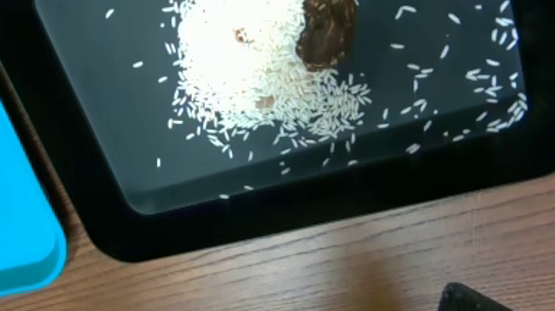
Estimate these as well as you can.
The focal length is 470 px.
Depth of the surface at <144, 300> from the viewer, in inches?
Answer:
13.6 inches.
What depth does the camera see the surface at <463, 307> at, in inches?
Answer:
3.6 inches.
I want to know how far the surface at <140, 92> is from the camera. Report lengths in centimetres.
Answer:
27.8 centimetres.
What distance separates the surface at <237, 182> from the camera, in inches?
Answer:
11.8 inches.
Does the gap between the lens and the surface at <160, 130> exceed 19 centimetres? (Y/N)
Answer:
Y.
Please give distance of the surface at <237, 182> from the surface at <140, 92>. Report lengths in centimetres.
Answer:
8.3 centimetres.
